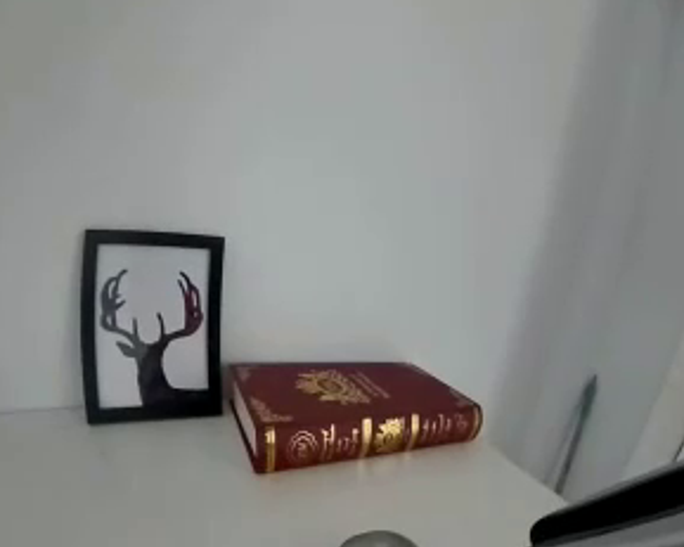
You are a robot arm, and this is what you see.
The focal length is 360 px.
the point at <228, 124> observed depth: 431 mm.
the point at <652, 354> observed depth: 621 mm.
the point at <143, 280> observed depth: 398 mm.
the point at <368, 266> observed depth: 513 mm.
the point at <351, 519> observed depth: 241 mm.
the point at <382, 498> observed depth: 270 mm.
